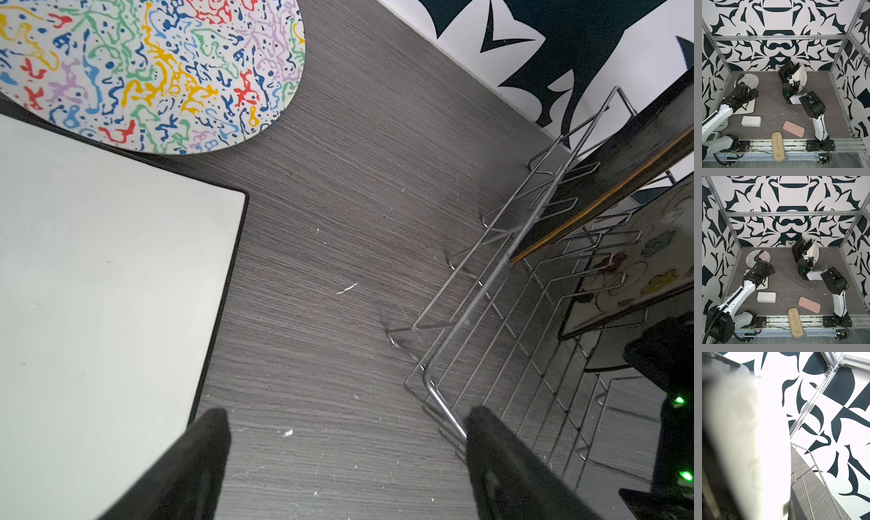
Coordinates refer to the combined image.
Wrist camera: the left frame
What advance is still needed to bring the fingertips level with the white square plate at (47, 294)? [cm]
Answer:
~10.2 cm
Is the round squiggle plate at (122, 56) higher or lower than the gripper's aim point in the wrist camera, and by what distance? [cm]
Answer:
Up 9.9 cm
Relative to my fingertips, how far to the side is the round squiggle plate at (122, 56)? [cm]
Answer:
Left 16.2 cm
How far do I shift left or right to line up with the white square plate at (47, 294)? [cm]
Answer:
Left 17.8 cm
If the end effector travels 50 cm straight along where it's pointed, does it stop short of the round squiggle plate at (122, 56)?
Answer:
No
